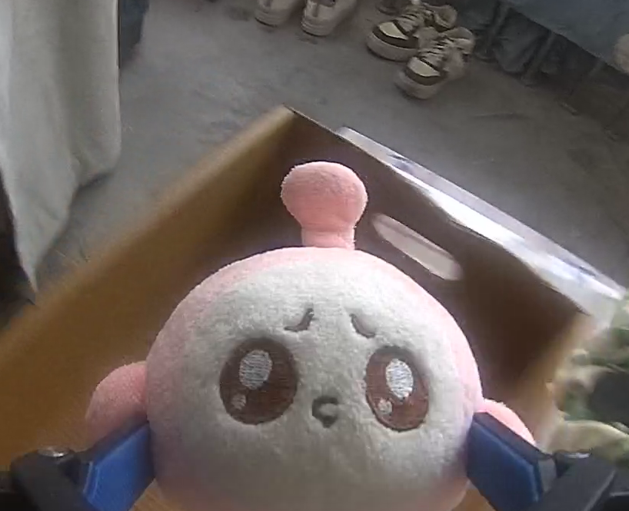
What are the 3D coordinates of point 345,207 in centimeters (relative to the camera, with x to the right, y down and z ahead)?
(0.8, -1.3, 15.2)

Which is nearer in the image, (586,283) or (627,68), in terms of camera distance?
(586,283)

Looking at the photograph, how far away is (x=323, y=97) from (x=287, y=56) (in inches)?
6.35

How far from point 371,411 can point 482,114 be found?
1370mm

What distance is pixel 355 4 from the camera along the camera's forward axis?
4.931 ft

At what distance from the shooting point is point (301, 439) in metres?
0.11

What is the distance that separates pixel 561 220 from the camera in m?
1.23

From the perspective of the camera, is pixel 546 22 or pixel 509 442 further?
pixel 546 22

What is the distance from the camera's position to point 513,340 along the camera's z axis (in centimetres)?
44.4

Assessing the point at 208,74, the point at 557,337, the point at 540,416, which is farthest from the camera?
the point at 208,74

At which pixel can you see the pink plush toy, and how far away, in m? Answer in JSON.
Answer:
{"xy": [314, 403], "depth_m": 0.116}

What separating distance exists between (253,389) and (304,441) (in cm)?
1.5

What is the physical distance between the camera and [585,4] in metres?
1.22

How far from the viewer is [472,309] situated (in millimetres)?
459

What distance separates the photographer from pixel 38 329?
0.32m

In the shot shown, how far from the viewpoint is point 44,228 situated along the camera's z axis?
852mm

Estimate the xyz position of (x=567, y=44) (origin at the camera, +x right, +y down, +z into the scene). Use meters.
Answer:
(0.683, -0.580, 1.382)

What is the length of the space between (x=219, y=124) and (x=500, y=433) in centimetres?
110.4
